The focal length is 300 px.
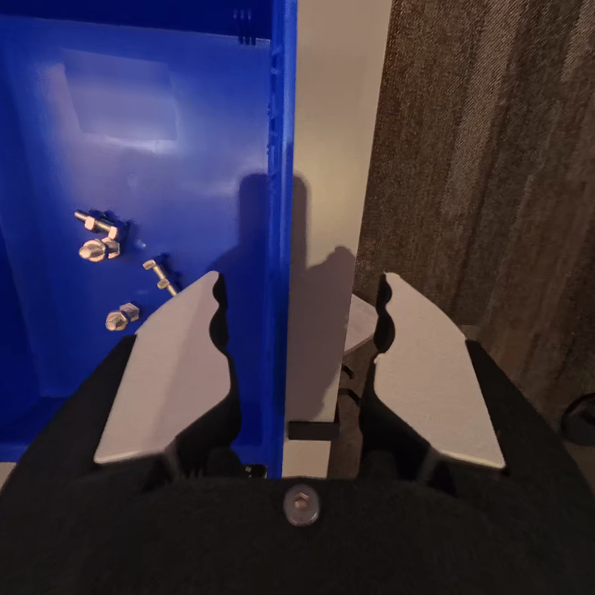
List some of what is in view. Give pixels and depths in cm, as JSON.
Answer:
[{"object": "bolts", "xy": [98, 226], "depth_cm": 20.3}]

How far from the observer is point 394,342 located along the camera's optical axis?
0.288 feet

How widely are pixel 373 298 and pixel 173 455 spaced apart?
3.267 feet

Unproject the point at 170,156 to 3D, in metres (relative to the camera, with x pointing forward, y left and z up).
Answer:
(0.203, 0.084, 0.094)

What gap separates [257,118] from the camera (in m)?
0.196

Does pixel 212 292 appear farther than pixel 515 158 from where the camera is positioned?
No

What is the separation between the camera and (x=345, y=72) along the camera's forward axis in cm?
19.1

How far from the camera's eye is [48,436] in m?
0.064

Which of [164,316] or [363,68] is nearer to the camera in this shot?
[164,316]

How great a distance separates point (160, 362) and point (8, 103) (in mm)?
227

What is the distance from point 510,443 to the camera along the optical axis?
6.2cm

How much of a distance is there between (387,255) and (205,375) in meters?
0.965

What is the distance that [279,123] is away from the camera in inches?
4.63

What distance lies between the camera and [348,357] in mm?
1081

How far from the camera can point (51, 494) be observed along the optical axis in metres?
0.054

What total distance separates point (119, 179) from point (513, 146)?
1.082 m

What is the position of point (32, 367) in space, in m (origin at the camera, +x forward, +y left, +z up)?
(0.243, 0.208, -0.055)

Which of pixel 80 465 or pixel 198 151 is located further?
pixel 198 151
